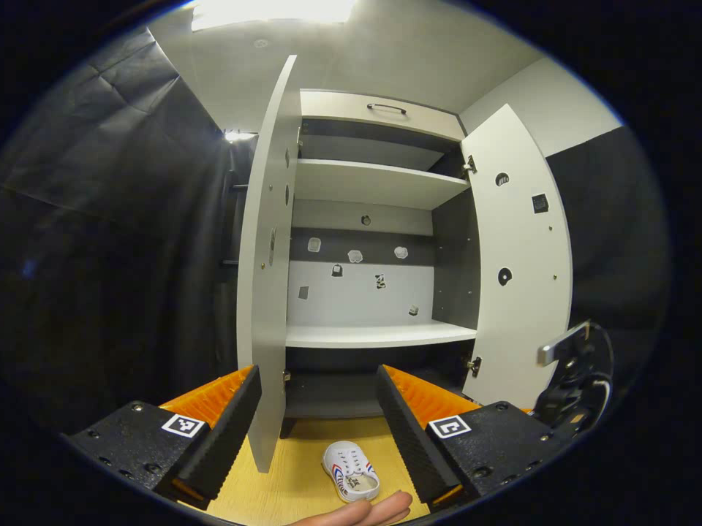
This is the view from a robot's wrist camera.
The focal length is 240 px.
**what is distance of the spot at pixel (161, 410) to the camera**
Around 5.3 centimeters

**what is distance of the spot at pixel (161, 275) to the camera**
Around 56.4 centimeters

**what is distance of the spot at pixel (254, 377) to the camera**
Around 12.5 centimeters

